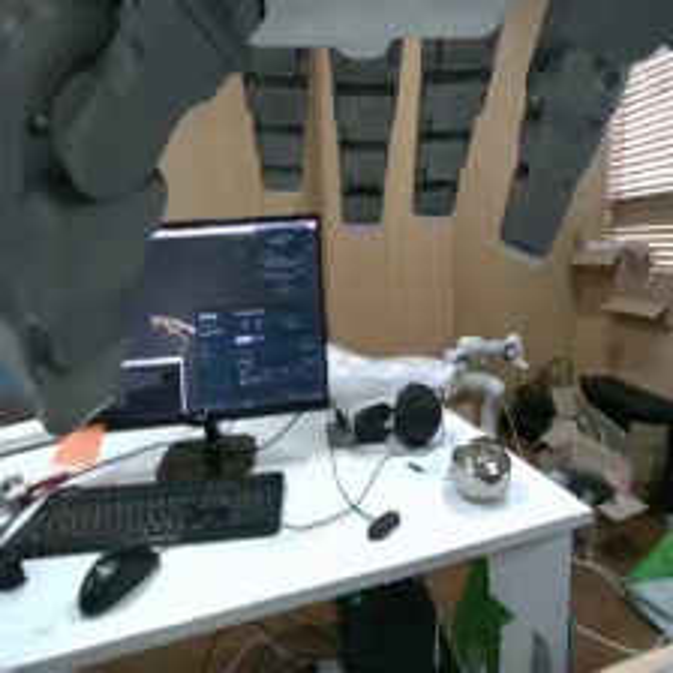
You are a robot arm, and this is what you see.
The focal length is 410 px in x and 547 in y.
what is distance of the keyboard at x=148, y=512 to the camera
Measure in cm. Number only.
72.5

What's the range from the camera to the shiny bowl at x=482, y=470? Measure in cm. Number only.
75.2

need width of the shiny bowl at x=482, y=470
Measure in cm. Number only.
10.8

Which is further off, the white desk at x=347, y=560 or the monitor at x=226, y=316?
monitor

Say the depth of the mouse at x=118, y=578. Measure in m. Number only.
0.562

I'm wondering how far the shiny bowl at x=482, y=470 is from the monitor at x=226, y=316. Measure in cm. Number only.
56.8

